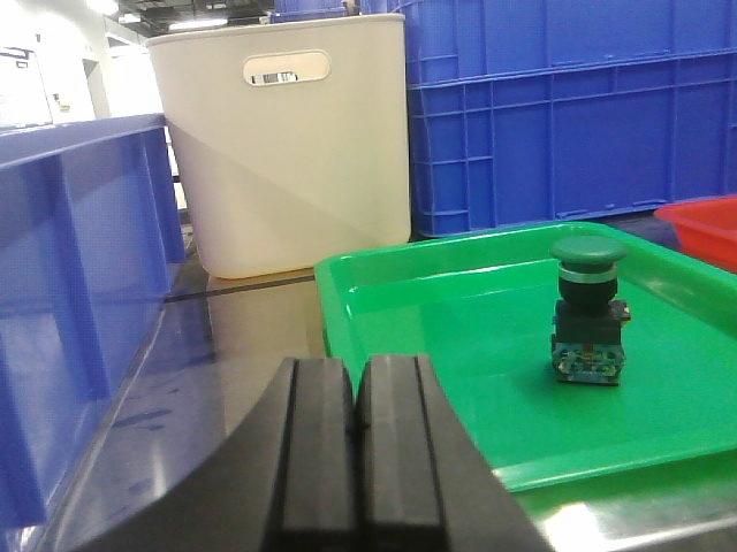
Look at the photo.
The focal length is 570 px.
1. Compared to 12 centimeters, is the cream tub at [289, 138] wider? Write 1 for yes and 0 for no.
1
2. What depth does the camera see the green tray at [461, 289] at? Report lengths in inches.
about 18.6 inches
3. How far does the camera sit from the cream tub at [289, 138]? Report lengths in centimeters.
about 52.4 centimeters
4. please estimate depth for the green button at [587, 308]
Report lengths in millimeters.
about 300 millimeters
